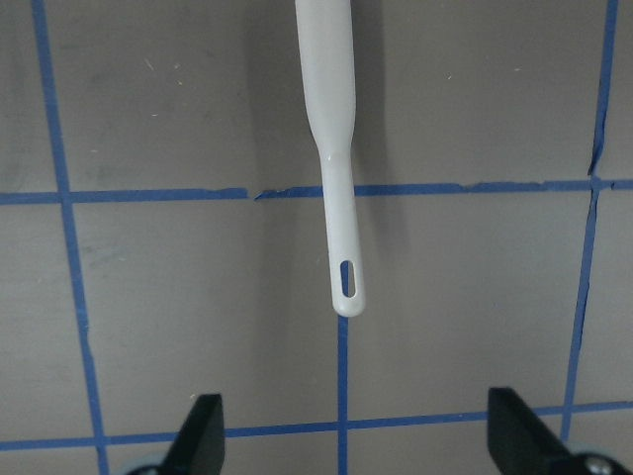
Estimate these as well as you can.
depth of the spot at pixel [318, 39]: 0.327 m.
sensor-to-spot at pixel [228, 395] distance: 0.447 m.
camera depth of the spot at pixel [517, 237]: 0.433 m.
